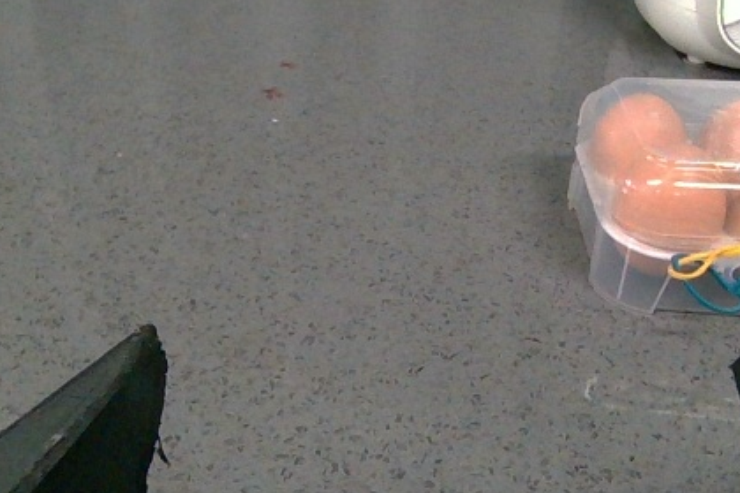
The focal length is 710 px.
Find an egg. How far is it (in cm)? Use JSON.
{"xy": [642, 124], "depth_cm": 28.5}
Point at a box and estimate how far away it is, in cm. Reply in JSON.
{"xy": [719, 201], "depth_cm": 26.2}
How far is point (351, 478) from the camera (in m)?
0.207
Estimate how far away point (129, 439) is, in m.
0.087
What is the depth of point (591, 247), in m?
0.306
